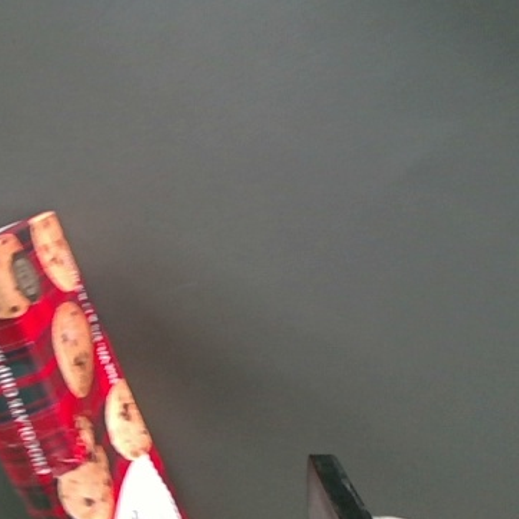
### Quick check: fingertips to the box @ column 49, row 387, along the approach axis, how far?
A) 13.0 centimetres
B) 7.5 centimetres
B

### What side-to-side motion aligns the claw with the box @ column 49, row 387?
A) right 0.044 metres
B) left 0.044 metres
B

